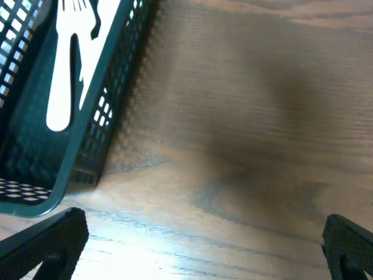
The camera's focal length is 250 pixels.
**How far is the fork seen at (62, 73) in front of your fingers, counting only the gripper's forward direction? (in centimetres) A rough figure will do. Answer in a sentence.**
The remaining forward travel before the fingers are even with the fork seen at (62, 73) is 19 centimeters.

**Exercise: find the lateral displacement from the fingertips to the fork seen at (62, 73). (in centimetres) A rough figure will do. Answer in a sentence.**
The sideways correction needed to align the end effector with the fork seen at (62, 73) is 14 centimeters left.

